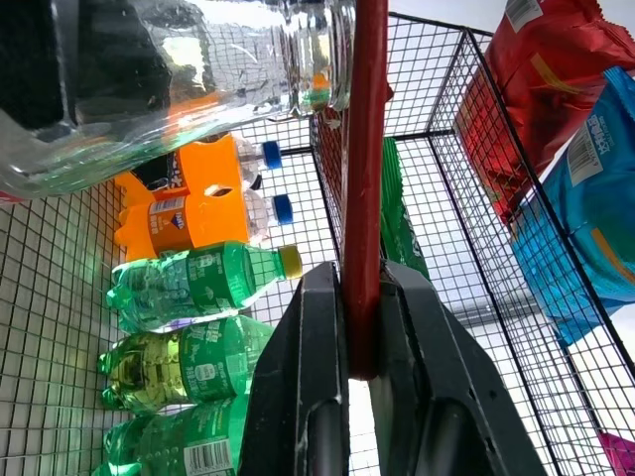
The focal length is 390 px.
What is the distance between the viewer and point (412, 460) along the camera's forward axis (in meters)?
0.064

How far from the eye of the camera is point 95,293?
0.306 m

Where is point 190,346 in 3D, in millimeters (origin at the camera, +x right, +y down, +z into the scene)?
(-91, 81, 287)

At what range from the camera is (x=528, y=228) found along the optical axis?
0.319 m

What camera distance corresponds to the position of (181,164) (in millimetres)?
370

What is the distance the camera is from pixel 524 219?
329 millimetres

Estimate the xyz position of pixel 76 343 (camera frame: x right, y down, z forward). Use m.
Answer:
(-0.165, 0.074, 0.269)

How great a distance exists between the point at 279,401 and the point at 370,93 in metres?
0.058

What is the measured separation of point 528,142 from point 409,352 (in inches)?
12.40

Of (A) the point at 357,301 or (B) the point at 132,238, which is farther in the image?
(B) the point at 132,238

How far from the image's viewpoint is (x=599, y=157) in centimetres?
24.9

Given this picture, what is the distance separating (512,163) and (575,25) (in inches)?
4.13

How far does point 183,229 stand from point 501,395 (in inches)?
12.71

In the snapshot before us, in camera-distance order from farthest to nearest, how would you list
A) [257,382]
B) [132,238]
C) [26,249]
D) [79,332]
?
1. [132,238]
2. [79,332]
3. [26,249]
4. [257,382]

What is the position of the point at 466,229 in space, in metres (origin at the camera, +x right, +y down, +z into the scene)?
(0.172, -0.008, 0.442)

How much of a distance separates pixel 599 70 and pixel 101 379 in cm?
41.6

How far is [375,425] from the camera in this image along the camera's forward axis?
0.072 m

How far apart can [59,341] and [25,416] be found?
1.99 inches

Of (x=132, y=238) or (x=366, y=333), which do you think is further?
(x=132, y=238)

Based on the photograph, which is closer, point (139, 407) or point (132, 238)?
point (139, 407)

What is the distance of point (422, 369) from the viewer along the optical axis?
6.2 cm

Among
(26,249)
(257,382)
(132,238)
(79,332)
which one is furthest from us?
(132,238)

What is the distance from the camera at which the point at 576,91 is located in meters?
0.275
